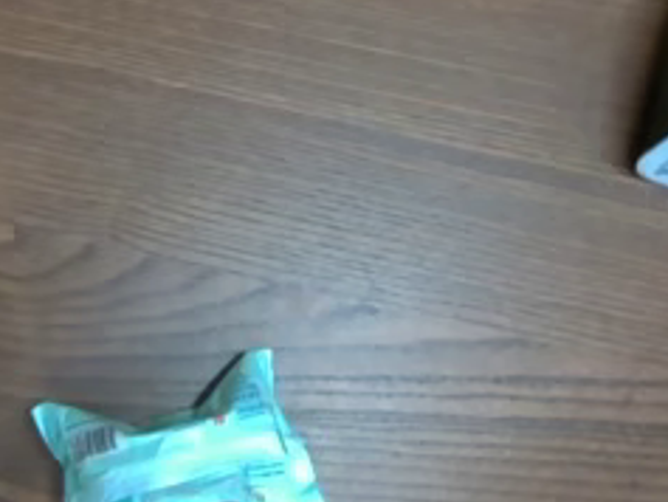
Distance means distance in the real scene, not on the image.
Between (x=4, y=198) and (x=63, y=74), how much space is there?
0.235ft

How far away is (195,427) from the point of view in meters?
0.40

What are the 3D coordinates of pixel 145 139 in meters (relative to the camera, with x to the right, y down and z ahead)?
(-0.098, -0.057, 0.463)

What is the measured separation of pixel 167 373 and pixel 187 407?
0.02m

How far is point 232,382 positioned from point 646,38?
298 mm

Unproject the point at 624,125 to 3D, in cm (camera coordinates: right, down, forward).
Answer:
(15.4, -6.8, 52.2)

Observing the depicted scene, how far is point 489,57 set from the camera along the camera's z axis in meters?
0.51

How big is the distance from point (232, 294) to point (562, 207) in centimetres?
18.2

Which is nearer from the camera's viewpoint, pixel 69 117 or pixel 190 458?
pixel 190 458

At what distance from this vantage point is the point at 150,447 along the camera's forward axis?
0.40 metres

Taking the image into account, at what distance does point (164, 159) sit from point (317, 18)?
0.11 meters

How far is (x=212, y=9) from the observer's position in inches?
18.97

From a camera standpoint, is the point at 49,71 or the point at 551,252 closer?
the point at 49,71

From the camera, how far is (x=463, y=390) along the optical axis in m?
0.48

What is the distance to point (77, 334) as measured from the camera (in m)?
0.44

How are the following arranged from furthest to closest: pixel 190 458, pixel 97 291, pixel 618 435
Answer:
pixel 618 435, pixel 97 291, pixel 190 458

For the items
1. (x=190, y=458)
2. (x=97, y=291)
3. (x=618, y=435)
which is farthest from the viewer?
(x=618, y=435)

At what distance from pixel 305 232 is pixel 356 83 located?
86 mm

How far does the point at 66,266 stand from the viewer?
0.44 metres

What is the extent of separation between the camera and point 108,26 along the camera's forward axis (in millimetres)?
468

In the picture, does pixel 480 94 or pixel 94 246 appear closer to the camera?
pixel 94 246

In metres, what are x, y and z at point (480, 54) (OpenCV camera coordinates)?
(0.076, -0.106, 0.510)

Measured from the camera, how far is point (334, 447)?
0.46 meters
